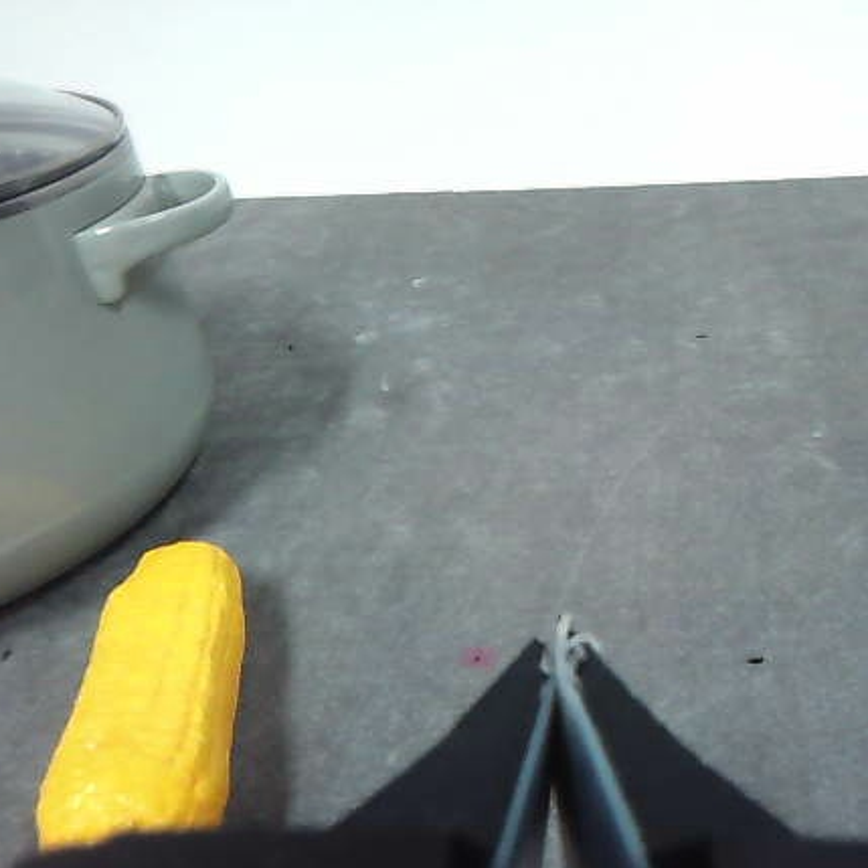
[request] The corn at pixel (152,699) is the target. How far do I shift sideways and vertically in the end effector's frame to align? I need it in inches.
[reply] left 4.2, down 2.6
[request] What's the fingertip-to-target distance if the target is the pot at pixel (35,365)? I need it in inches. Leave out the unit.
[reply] 9.5
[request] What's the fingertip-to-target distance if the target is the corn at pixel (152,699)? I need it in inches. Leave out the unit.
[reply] 6.2
